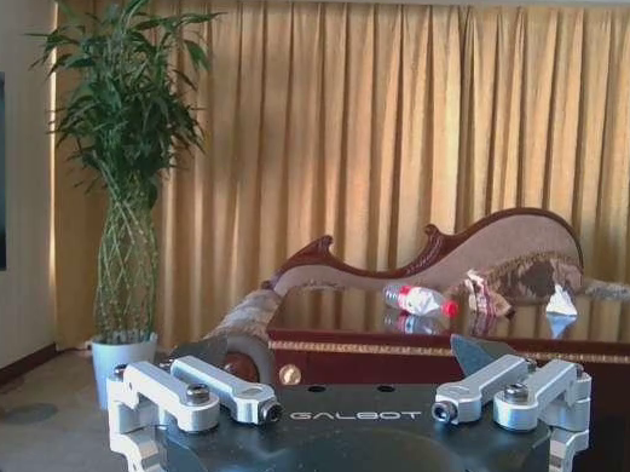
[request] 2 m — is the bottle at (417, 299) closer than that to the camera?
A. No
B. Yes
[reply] B
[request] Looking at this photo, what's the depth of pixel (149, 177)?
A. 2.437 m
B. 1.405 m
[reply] A
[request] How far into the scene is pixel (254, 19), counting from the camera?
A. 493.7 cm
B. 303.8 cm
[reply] B
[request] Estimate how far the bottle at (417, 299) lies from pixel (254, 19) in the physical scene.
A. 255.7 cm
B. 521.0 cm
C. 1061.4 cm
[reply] A
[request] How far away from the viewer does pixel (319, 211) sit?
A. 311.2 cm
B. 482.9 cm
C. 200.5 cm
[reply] A
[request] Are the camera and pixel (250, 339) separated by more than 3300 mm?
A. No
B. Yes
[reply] A
